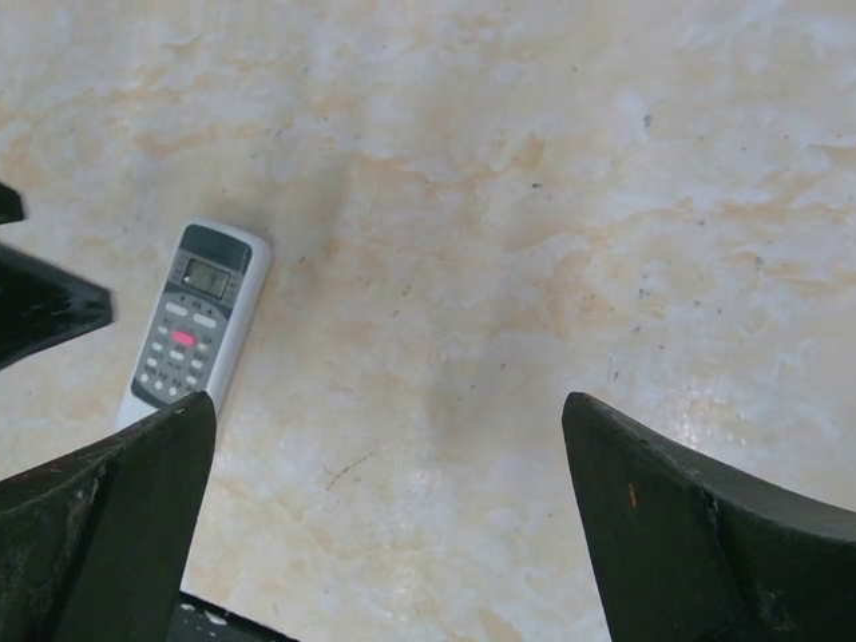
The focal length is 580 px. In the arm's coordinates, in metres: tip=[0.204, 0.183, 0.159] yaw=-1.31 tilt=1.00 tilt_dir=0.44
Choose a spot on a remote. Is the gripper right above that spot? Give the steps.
Remote: pixel (221, 264)
Going straight down, the gripper lands at: (469, 395)
Error right in the picture: about -0.131 m
Error up in the picture: about 0.069 m
Picture right, in the arm's axes = (cos(yaw), sin(yaw)) = (cos(-1.31), sin(-1.31)) = (0.258, -0.966)
Picture up, in the arm's axes = (-sin(yaw), cos(yaw)) = (0.966, 0.258)
Move = error right * picture right + error up * picture up = -0.131 * (0.258, -0.966) + 0.069 * (0.966, 0.258) = (0.033, 0.144) m
Goal = tip + move = (0.204, 0.183) + (0.033, 0.144) = (0.237, 0.327) m
Distance to move = sqrt(0.033^2 + 0.144^2) = 0.148 m
Lined up (within 0.02 m)? 0.148 >= 0.02, so no
